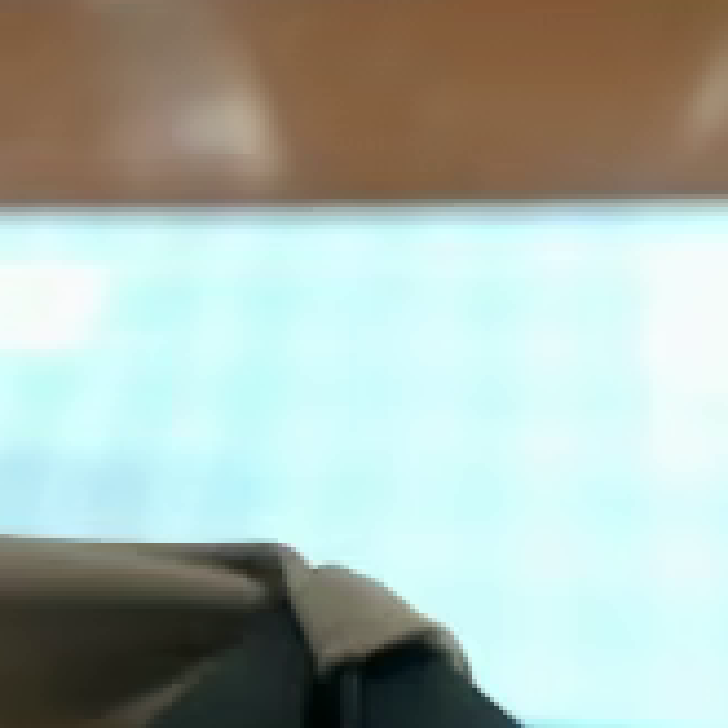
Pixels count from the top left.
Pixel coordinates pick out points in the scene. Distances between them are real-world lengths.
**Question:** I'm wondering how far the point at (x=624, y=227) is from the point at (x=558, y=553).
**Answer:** 24.6 centimetres.

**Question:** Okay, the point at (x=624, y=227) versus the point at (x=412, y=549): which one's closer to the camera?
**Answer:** The point at (x=412, y=549).

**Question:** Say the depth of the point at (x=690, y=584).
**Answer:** 57.0 centimetres.

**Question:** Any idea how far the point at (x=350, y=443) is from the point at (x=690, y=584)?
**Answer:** 22.0 centimetres.

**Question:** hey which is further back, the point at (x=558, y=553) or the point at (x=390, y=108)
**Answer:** The point at (x=390, y=108).

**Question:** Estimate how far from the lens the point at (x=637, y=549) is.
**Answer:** 58.7 centimetres.

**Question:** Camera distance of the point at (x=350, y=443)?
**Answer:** 65.2 centimetres.

